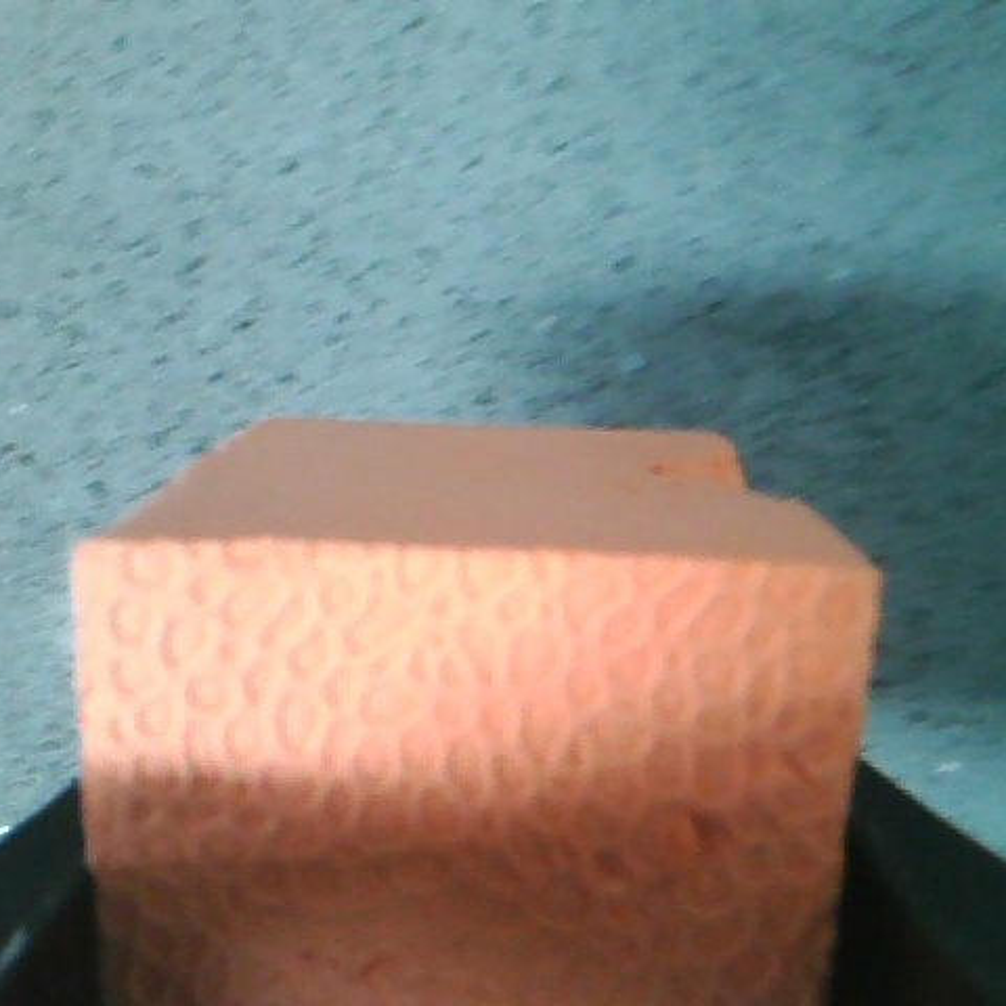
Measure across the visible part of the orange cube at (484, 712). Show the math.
Real size ~ 5.7 cm
Edges: (80, 712), (864, 712)
Size in the image = 864 - 80 = 784 px
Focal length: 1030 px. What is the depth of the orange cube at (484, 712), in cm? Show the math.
Distance = focal length * real size / size in the image = 1030 * 5.7 / 784 = 7.5 cm
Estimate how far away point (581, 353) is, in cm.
19.9
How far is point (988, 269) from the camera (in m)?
0.18
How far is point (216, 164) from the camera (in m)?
0.21
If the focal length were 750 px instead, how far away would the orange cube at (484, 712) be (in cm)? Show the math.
Distance = focal length * real size / size in the image = 750 * 5.7 / 784 = 5.5 cm
